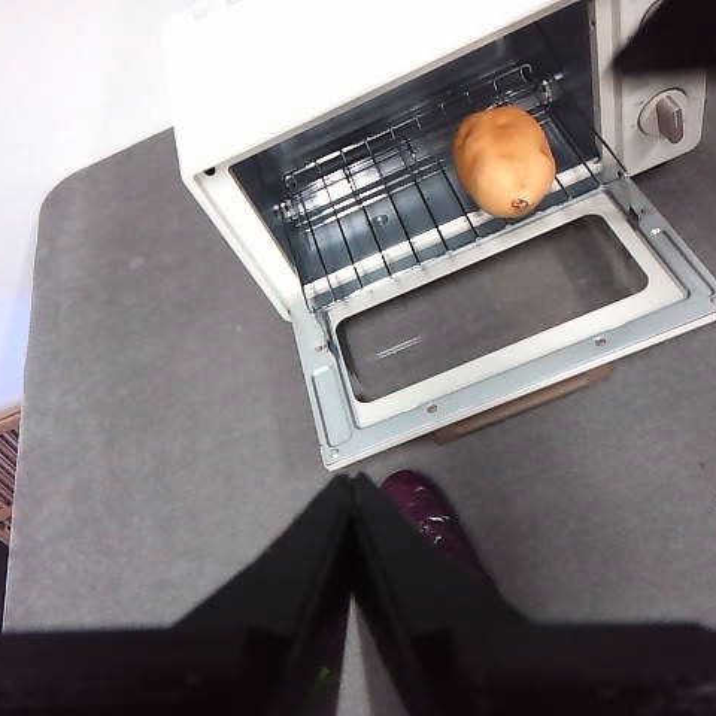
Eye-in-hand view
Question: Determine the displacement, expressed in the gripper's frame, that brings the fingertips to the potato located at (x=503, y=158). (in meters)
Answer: Go 0.108 m to the right, 0.036 m up and 0.396 m forward.

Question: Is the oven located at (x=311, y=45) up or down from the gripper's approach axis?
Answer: In the gripper frame, pointing straight at the oven located at (x=311, y=45) requires the gripper to move up.

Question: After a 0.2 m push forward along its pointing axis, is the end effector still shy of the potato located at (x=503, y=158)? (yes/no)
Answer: yes

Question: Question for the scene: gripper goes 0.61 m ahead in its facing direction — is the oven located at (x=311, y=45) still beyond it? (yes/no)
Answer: no

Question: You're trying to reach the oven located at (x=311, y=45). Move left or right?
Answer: Left, as far as I can tell.

